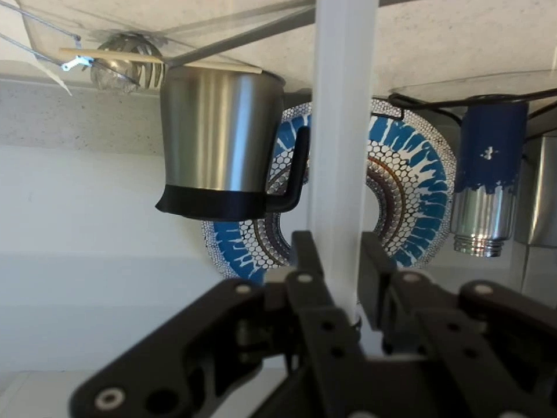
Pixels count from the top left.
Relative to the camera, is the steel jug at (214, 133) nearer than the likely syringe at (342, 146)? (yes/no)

no

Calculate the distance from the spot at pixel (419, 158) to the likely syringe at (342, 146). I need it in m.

It's about 0.541 meters.

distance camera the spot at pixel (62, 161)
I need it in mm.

It's about 670 millimeters away.

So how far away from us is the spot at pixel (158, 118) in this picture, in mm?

That's 692 millimeters.

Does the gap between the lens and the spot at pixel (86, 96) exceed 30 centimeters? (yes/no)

yes

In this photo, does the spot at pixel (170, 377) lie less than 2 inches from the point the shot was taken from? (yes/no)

no

